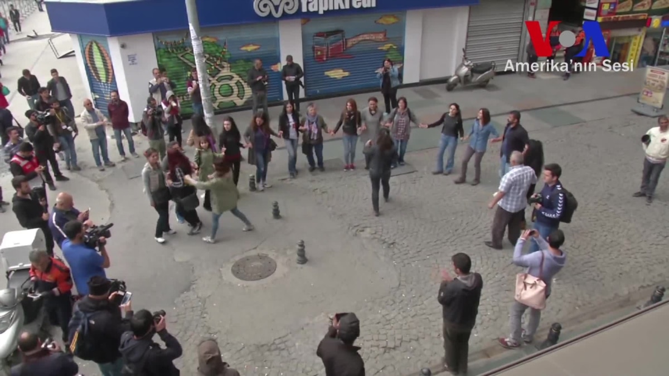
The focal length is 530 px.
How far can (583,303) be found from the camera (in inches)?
303

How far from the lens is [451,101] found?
16.3m

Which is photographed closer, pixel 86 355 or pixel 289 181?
pixel 86 355

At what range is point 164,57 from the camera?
14.2 metres

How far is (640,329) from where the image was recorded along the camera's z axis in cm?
531

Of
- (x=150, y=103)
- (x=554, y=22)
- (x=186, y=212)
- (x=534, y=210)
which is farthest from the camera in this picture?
(x=554, y=22)

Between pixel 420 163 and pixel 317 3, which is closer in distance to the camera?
pixel 420 163

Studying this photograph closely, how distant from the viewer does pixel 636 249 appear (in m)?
8.94

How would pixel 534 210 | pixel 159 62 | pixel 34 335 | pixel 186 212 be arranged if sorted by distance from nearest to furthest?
pixel 34 335 < pixel 534 210 < pixel 186 212 < pixel 159 62

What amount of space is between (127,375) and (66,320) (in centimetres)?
240

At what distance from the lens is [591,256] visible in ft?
28.7

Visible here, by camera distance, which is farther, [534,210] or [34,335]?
[534,210]

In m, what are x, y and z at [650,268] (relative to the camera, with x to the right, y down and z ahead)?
(5.02, 1.28, 8.46)

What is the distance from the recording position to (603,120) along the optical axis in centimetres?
1466

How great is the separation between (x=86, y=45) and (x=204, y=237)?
811 cm

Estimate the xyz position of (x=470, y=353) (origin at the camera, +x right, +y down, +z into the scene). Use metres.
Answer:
(1.73, 2.12, 6.79)

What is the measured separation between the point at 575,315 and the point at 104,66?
12.8 meters

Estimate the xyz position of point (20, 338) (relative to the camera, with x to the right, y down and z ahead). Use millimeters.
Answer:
(-2791, 1340, 4742)

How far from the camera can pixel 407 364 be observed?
666 centimetres

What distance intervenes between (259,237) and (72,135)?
217 inches

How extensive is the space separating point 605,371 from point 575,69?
16.5 metres

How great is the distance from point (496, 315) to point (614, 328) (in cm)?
219

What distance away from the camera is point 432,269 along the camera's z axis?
8.46m
